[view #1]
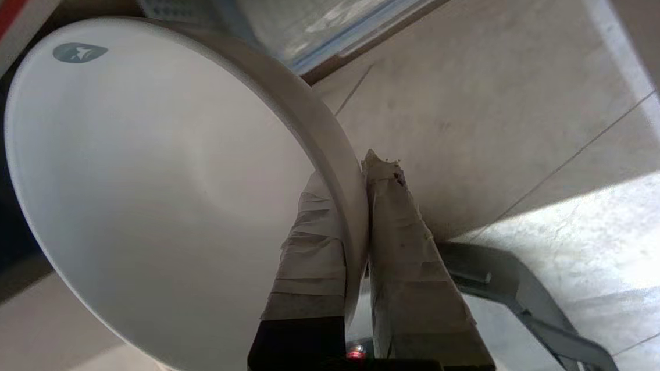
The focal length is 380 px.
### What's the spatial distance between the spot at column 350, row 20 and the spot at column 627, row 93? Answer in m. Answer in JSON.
{"estimate_m": 0.43}

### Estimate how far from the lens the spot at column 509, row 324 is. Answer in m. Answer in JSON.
{"estimate_m": 0.48}

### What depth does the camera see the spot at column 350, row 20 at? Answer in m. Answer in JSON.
{"estimate_m": 0.32}

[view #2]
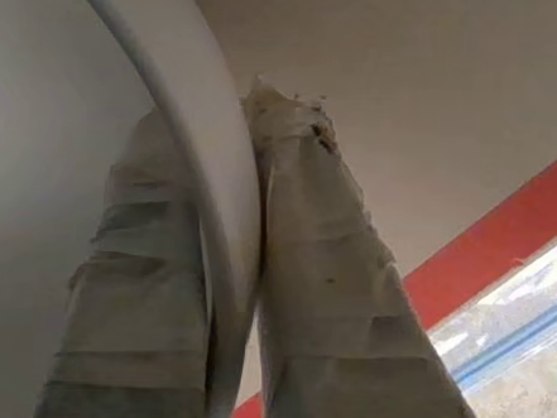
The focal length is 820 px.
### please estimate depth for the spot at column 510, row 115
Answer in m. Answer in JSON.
{"estimate_m": 0.13}

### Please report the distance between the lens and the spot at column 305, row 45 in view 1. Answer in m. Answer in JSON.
{"estimate_m": 0.34}

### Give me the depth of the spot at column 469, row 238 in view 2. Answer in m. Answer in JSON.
{"estimate_m": 0.14}

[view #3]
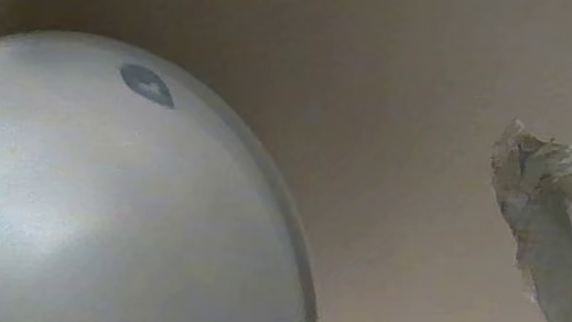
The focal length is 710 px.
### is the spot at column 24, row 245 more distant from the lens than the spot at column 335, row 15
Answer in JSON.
{"estimate": false}

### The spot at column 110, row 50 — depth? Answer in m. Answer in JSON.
{"estimate_m": 0.14}

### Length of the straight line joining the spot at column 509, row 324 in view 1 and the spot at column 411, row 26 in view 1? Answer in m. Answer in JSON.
{"estimate_m": 0.44}

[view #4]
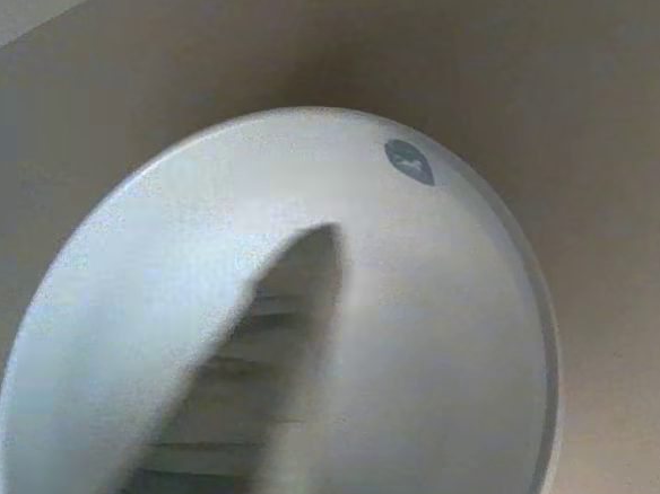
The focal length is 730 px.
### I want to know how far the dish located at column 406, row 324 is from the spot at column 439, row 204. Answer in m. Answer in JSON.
{"estimate_m": 0.04}

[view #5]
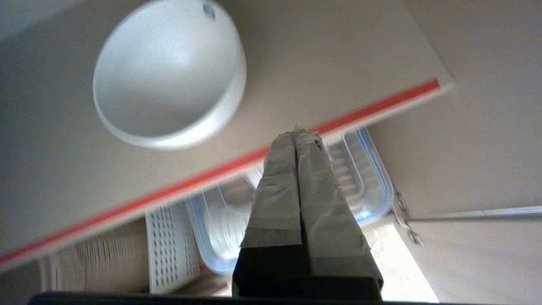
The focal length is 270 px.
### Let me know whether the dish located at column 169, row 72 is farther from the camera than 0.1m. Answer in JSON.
{"estimate": true}

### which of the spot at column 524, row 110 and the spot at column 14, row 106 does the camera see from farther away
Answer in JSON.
{"estimate": "spot at column 14, row 106"}

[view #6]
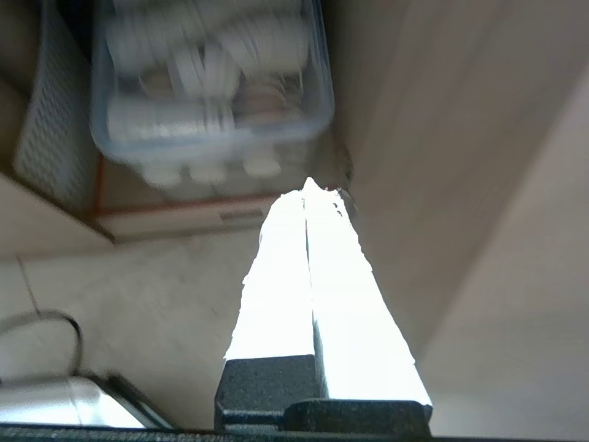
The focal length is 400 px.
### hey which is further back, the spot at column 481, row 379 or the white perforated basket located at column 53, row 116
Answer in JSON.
{"estimate": "white perforated basket located at column 53, row 116"}

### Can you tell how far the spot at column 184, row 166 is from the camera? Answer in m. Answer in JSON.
{"estimate_m": 0.56}

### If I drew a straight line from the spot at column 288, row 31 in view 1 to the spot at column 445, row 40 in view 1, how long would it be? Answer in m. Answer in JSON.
{"estimate_m": 0.32}

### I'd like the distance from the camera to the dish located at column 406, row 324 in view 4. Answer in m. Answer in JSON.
{"estimate_m": 0.18}

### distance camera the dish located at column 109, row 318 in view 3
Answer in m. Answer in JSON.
{"estimate_m": 0.17}

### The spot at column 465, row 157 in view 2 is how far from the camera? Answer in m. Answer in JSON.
{"estimate_m": 0.14}

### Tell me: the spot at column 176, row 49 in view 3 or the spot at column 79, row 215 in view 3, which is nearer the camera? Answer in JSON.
{"estimate": "spot at column 79, row 215 in view 3"}

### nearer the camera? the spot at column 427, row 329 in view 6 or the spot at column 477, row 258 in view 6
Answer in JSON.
{"estimate": "spot at column 477, row 258 in view 6"}

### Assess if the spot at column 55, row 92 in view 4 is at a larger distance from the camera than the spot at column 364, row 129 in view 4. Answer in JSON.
{"estimate": true}

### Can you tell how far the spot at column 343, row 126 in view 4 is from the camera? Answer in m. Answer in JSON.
{"estimate_m": 0.16}

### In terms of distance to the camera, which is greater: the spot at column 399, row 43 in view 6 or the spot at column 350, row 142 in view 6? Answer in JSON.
{"estimate": "spot at column 350, row 142 in view 6"}

